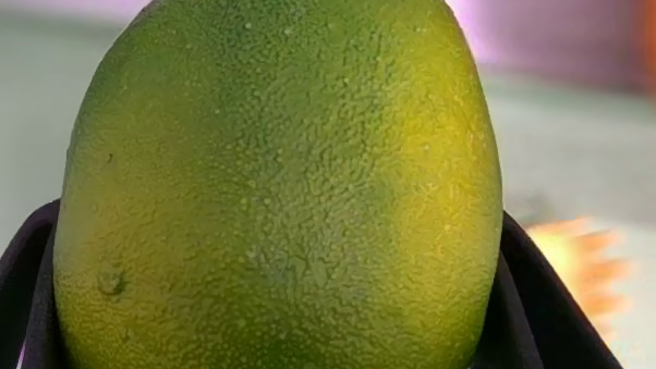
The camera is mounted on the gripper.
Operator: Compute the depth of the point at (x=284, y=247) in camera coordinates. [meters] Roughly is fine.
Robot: 0.08 meters
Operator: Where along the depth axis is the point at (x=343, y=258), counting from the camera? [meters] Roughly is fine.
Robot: 0.08 meters
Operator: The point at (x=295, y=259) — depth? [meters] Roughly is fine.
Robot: 0.08 meters
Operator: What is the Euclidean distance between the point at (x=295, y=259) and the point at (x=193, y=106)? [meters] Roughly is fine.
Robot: 0.02 meters
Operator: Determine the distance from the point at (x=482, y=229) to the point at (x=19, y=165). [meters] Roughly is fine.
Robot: 0.20 meters
